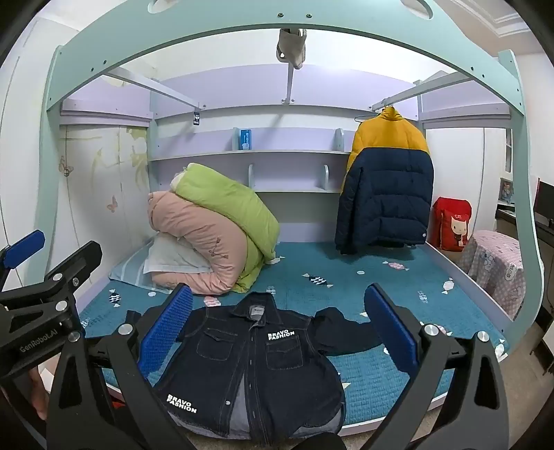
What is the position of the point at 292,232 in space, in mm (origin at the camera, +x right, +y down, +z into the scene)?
(107, 45, 1434)

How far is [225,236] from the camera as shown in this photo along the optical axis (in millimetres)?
877

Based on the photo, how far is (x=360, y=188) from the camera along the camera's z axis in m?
0.970

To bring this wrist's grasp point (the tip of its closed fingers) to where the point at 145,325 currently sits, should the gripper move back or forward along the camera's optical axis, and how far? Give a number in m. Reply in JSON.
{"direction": "back", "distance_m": 0.057}

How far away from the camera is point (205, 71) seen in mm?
1061

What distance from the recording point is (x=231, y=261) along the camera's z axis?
0.871m

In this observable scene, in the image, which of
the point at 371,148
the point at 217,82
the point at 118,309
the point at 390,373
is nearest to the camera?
the point at 390,373

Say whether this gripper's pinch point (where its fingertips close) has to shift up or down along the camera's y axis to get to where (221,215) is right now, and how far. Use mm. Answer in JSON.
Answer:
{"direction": "up", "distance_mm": 84}

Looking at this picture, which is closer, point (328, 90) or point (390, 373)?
point (390, 373)

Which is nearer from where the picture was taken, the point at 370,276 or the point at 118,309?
the point at 118,309

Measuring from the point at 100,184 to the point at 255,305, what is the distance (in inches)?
38.33

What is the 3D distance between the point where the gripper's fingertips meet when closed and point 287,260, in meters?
1.098

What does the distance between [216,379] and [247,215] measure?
0.699 m

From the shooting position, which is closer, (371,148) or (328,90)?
(371,148)

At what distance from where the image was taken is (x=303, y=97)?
111.7cm

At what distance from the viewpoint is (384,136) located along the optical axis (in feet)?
2.995

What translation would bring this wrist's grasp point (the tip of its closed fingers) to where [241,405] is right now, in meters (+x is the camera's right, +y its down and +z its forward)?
(-0.096, 0.442, 0.285)

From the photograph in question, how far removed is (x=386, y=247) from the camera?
1230 mm

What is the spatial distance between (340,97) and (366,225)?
2.605 feet

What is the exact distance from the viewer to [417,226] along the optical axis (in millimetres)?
979

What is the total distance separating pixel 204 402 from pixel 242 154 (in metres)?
1.236

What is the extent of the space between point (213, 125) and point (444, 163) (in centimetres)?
167.0

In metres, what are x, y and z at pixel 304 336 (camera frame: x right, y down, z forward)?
(0.095, 0.375, 0.652)

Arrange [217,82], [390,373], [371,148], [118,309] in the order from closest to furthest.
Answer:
[390,373], [118,309], [371,148], [217,82]

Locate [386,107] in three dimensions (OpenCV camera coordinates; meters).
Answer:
(0.579, -0.626, 0.886)

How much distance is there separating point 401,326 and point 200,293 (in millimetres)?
929

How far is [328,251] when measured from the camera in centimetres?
130.6
